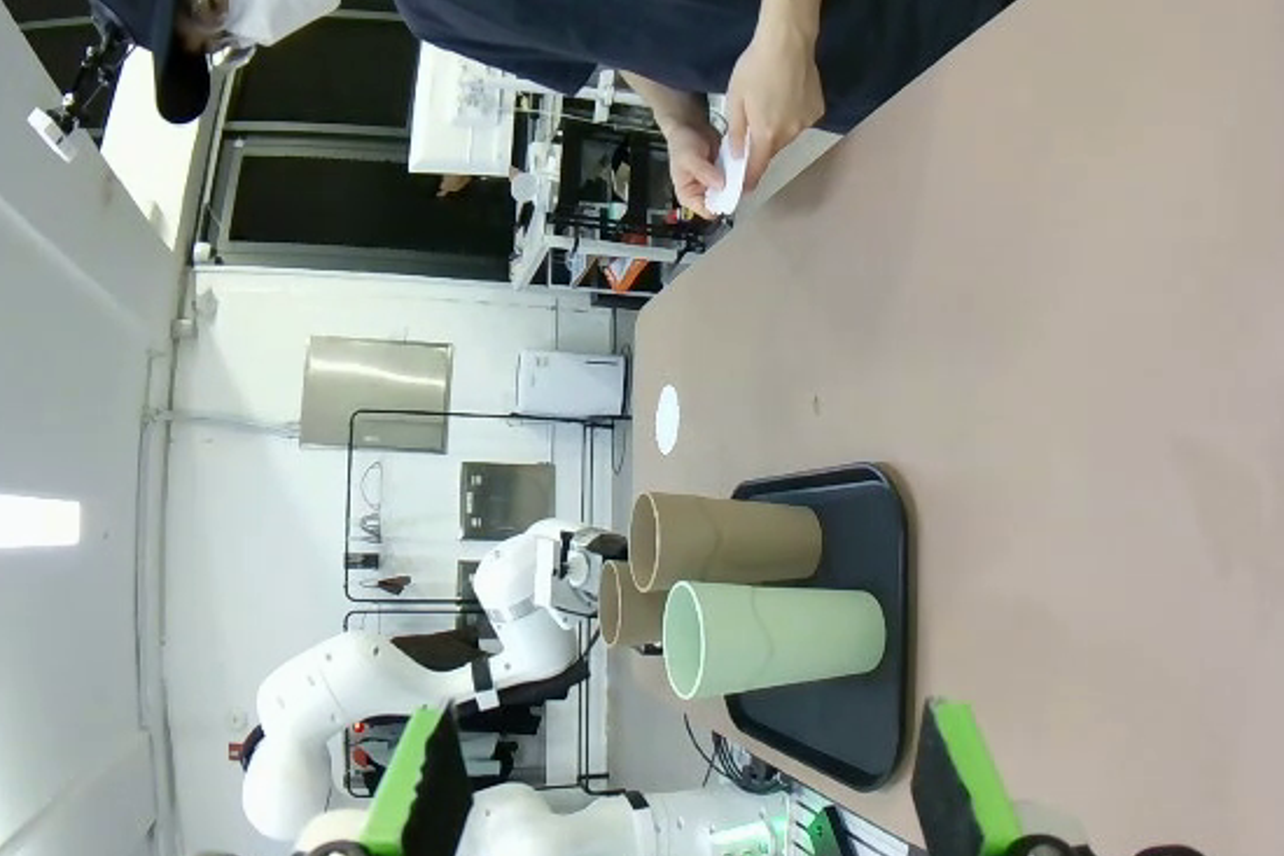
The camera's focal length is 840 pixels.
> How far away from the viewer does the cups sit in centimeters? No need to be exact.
Depth: 60cm.
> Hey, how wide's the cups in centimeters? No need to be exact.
About 7cm across.
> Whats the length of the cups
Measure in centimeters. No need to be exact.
My estimate is 18cm.
